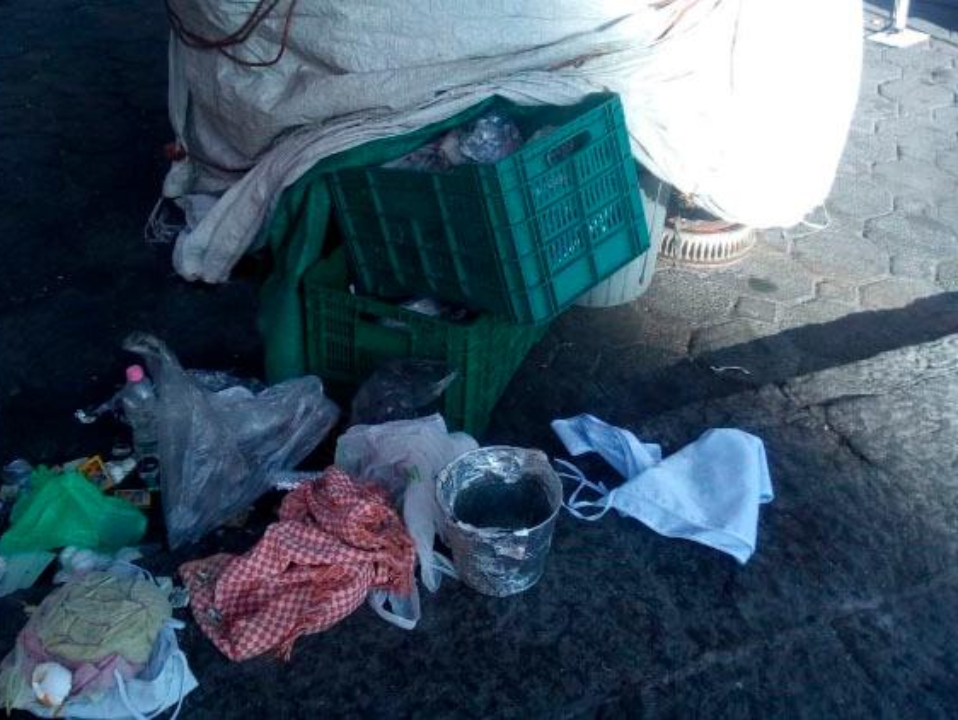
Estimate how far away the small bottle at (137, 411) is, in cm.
292.0
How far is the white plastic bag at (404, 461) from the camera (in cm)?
252.7
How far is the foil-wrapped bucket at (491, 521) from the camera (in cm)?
227.5
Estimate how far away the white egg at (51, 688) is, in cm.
191.5
